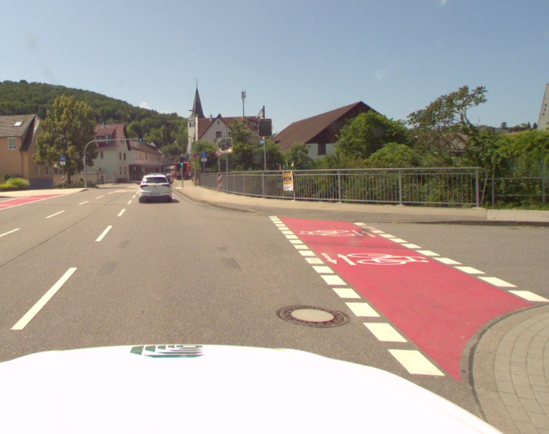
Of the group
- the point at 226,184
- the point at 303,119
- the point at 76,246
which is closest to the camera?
the point at 76,246

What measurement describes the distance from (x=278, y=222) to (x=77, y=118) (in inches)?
1690

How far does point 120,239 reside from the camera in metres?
9.95

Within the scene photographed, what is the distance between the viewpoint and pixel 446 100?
17642 mm

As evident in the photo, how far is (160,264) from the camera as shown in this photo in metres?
7.43

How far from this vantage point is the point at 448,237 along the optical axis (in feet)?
37.4

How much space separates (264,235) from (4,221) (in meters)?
9.49

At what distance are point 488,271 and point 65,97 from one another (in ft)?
168

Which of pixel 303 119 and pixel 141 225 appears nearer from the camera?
pixel 141 225

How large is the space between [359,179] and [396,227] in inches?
240

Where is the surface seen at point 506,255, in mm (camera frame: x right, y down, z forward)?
(3915, 623, 9348)

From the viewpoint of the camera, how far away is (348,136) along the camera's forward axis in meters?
46.6

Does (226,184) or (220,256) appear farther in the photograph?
(226,184)

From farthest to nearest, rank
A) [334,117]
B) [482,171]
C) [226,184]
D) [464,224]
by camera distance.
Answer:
[334,117]
[226,184]
[482,171]
[464,224]

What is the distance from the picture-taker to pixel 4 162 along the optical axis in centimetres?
4779

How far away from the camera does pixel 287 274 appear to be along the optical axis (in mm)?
7163

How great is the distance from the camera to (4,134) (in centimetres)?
4743

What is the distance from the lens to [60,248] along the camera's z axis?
849cm

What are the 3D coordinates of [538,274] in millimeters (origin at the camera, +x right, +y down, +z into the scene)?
(3711, 784, 7918)

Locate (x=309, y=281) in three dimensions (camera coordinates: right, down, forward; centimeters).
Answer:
(39, 90, 676)

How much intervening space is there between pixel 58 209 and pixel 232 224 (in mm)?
9913

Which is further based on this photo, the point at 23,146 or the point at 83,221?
the point at 23,146

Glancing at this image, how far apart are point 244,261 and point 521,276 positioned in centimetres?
401
